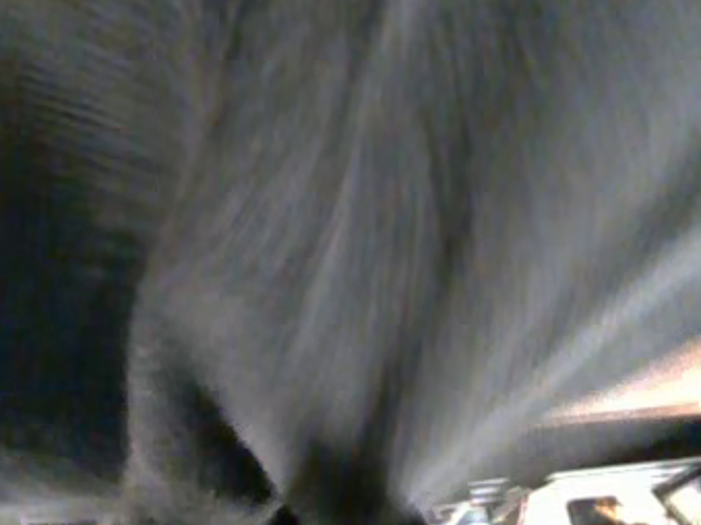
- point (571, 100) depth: 0.145 meters
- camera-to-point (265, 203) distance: 0.145 meters
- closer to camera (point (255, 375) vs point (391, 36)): point (391, 36)
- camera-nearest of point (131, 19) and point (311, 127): point (131, 19)
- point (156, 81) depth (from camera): 0.124 meters
